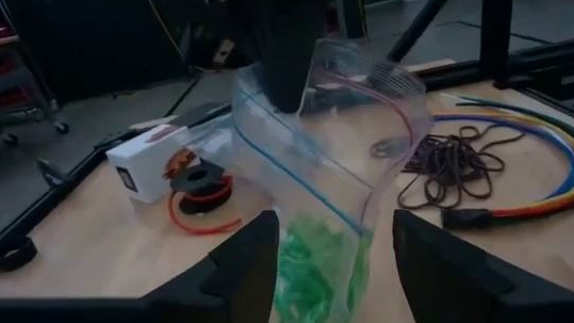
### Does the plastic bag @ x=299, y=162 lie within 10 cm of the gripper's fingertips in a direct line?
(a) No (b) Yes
b

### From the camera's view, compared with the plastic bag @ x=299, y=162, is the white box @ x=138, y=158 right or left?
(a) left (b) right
a

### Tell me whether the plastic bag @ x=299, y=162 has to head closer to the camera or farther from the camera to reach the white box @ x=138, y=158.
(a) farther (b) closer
a

